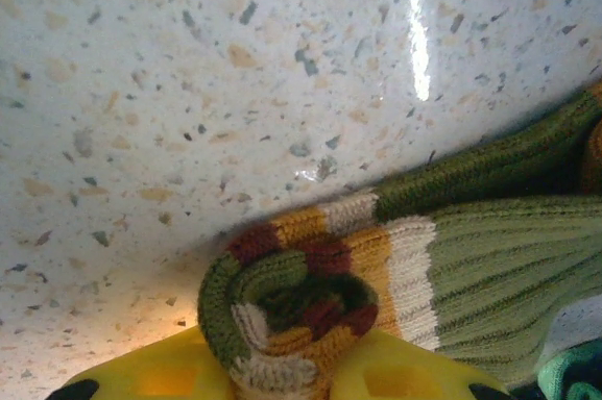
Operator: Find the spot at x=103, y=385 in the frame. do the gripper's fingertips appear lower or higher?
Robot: higher
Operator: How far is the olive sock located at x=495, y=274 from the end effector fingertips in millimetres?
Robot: 56
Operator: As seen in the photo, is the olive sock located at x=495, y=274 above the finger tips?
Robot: yes
